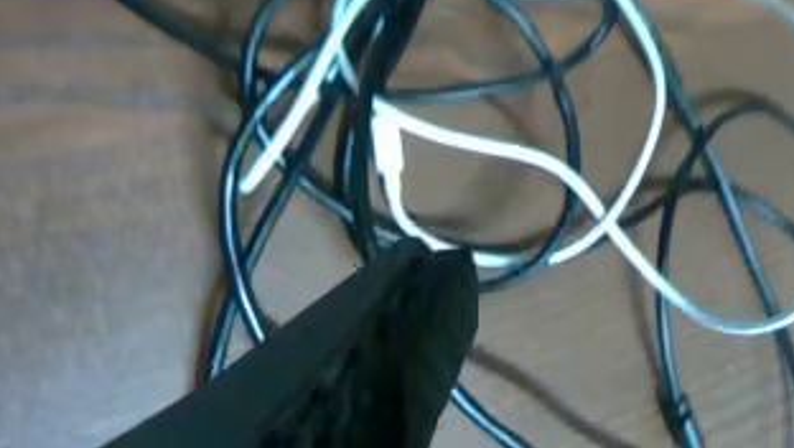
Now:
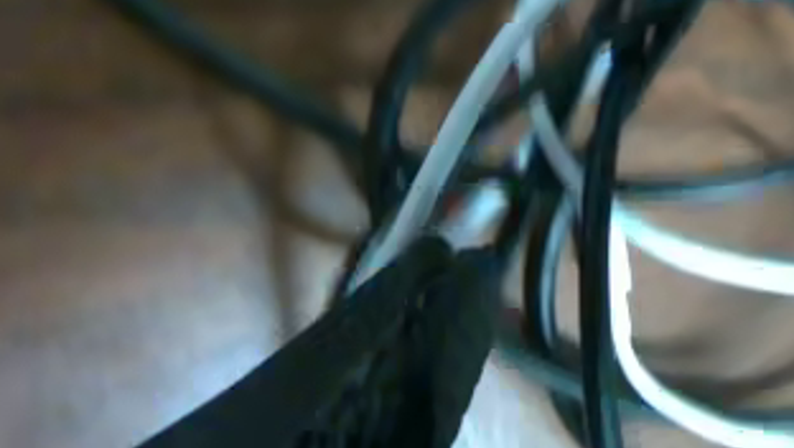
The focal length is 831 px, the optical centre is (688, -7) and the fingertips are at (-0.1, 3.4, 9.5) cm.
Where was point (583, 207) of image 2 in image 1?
[360, 102]
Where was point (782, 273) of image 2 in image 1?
[482, 143]
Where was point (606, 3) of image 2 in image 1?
out of view
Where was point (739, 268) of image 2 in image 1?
[455, 138]
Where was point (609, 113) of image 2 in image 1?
[380, 51]
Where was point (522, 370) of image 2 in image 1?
[326, 204]
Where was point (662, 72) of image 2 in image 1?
[418, 34]
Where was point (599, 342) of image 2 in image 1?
[366, 176]
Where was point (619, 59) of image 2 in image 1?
[388, 22]
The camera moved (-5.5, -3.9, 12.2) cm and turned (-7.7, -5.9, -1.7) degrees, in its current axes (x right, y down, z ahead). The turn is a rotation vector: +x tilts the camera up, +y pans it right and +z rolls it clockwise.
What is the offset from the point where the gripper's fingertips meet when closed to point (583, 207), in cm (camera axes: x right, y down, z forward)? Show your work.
Same point in image 1: (360, 102)
Lens distortion: small
Corrected for the turn = (360, 102) rotated by (7.7, 5.9, 1.7) degrees = (456, -20)
Disparity in y = -20 - 207 = -227 px
Pixels from centre = -20 - (-7) = -13 px
Depth = (focal length * move down - pixels from centre * move ahead) / disparity = (831 * (-3.9) - (-13) * 12.2) / (-227) = (-3240.9 - (-158.6)) / (-227) = -3082.3 / (-227) = 13.6 cm
Right of the camera = (x - centre x) * depth / focal length = (583 - 688) * 13.6 / 831 = -1.7 cm
Down from the camera = (y - centre y) * depth / focal length = (207 - (-7)) * 13.6 / 831 = 3.5 cm
From the fingertips = (right, down, depth) - fingertips = (-1.7, 3.5, 13.6) - (-0.1, 3.4, 9.5) = (-1.6, 0.1, 4.1) cm
Would the fingertips close on that exact spot? no
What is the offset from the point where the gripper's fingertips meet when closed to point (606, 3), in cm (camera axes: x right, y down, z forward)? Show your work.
Same point in image 1: out of view, so can't triangulate
Depth ~ 16.1 cm
Right of the camera = (x - centre x) * depth / focal length = (606 - 688) * 16.1 / 831 = -1.6 cm
Down from the camera = (y - centre y) * depth / focal length = (3 - (-7)) * 16.1 / 831 = 0.2 cm
From the fingertips = (right, down, depth) - fingertips = (-1.6, 0.2, 16.1) - (-0.1, 3.4, 9.5) = (-1.5, -3.2, 6.6) cm
Would the fingertips close on that exact spot? no
